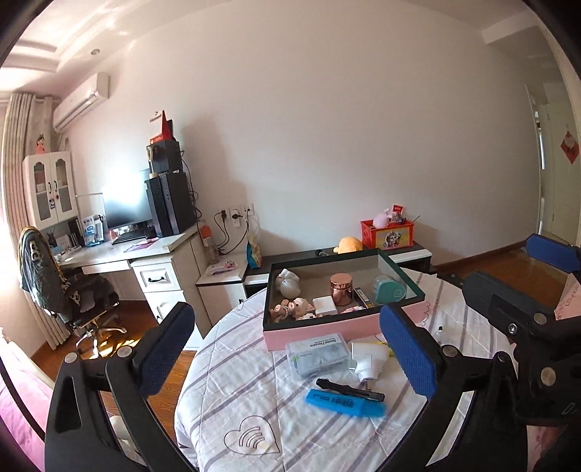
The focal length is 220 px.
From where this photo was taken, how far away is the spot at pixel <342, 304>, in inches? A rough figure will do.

16 inches

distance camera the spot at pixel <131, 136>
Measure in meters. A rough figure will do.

1.32 meters

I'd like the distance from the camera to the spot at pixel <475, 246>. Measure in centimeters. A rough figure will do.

154 centimeters

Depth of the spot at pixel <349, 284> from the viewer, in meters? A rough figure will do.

0.41 meters

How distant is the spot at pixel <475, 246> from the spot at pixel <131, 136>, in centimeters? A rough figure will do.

314 centimeters

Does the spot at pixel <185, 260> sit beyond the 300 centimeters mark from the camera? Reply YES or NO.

NO

